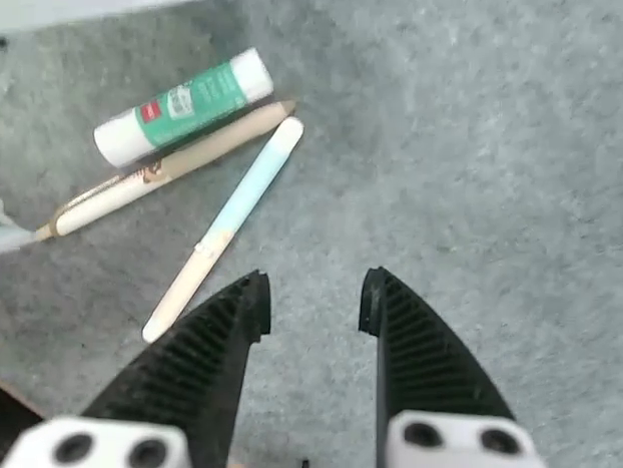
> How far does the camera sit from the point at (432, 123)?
Looks like 0.215 metres.
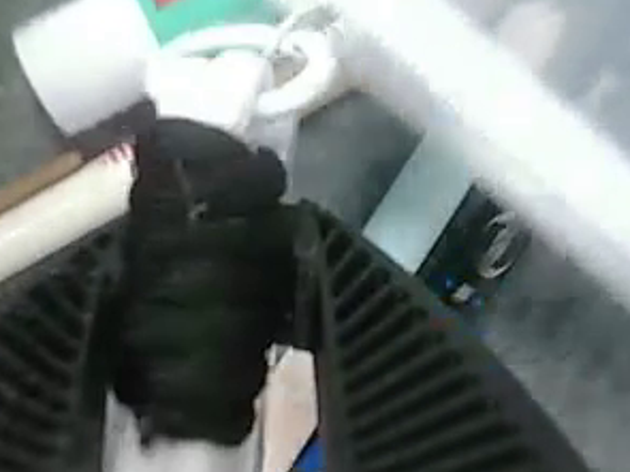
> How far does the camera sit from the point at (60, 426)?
Looks like 0.095 metres.
